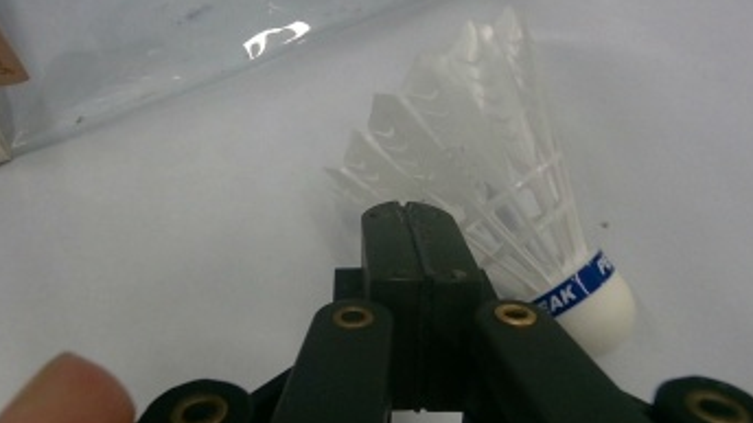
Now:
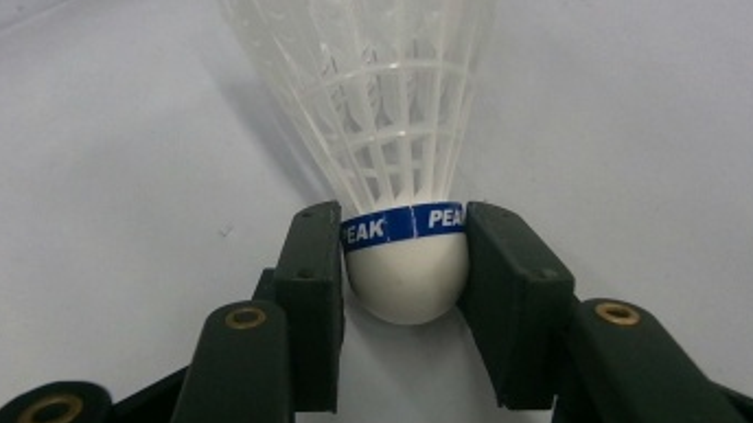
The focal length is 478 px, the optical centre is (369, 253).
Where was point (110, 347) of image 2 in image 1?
hidden
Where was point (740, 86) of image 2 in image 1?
out of view
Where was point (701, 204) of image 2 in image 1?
out of view
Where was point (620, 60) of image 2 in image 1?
out of view
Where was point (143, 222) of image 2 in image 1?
hidden
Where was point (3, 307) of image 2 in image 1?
[256, 295]
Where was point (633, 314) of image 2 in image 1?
on the gripper
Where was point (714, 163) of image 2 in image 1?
out of view
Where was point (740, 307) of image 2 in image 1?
out of view
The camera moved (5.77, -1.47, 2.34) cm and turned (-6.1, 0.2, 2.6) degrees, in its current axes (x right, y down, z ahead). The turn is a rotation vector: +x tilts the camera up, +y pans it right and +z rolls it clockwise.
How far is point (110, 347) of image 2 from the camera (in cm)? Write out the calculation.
In image 1: hidden, so can't triangulate
Depth by eye ≈ 11.3 cm
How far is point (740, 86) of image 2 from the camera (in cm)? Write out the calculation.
In image 1: out of view, so can't triangulate
Depth by eye ≈ 12.8 cm
